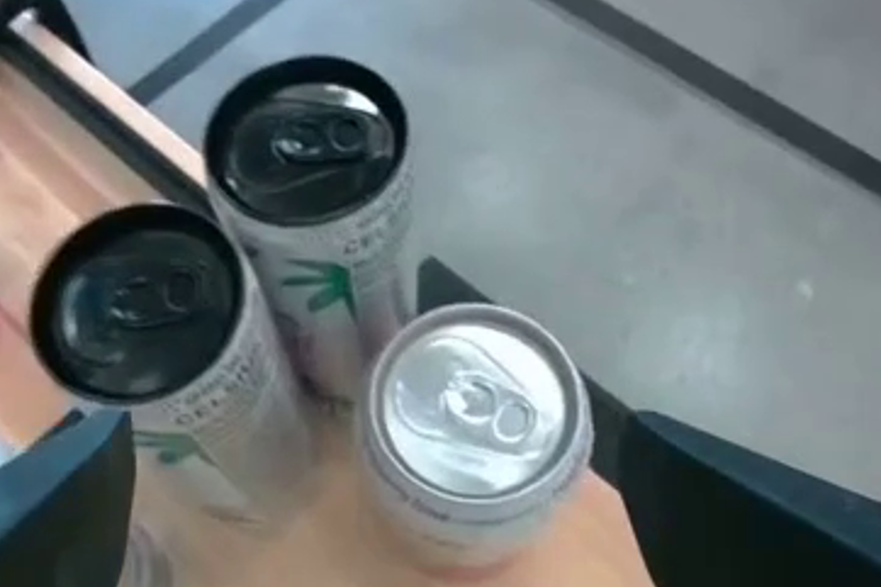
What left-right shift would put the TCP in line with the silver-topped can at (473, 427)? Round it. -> right by 3 centimeters
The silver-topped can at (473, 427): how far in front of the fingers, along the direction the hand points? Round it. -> 9 centimeters
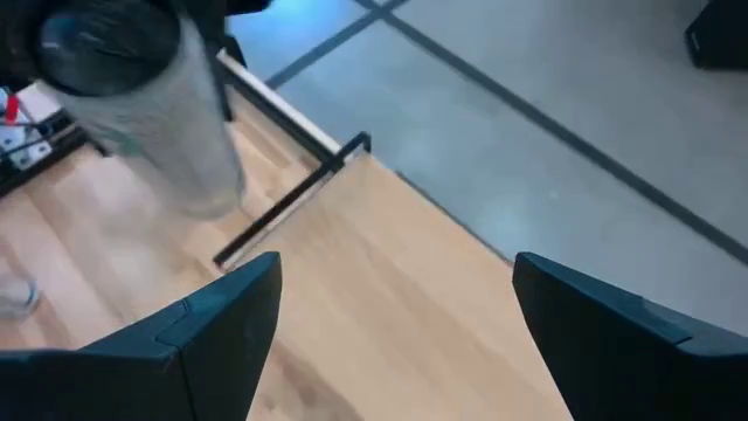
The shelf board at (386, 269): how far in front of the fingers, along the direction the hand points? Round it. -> 24 centimeters
